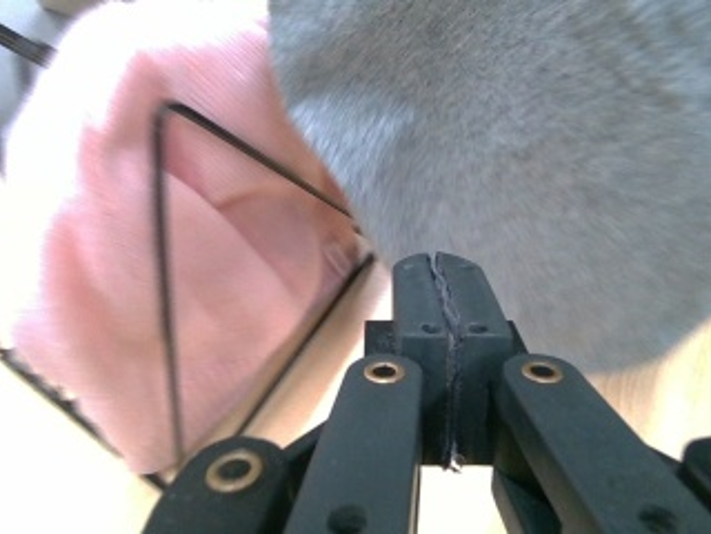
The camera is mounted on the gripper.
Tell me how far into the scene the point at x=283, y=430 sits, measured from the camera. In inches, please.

around 10.3 inches

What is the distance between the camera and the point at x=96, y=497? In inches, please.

around 10.0 inches

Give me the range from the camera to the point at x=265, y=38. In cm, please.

around 16.3 centimeters

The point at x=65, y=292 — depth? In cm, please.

around 14.4 centimeters

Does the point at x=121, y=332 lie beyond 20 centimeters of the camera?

no

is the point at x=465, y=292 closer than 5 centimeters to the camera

no

